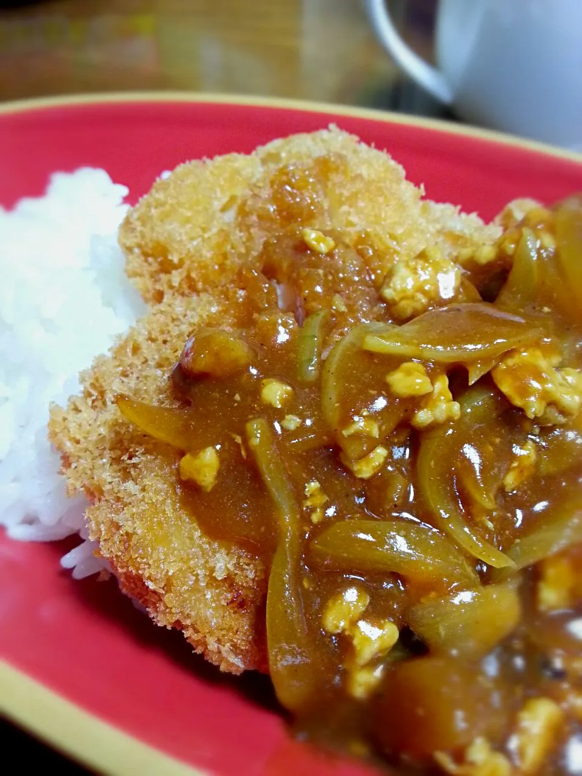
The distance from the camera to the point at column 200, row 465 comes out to 17 cm.
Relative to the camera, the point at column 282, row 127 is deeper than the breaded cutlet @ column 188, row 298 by 6 cm.
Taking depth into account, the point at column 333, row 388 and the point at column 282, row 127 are 12 cm apart.
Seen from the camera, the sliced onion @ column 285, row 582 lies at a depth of 17 cm.
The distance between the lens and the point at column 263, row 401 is 17 cm.
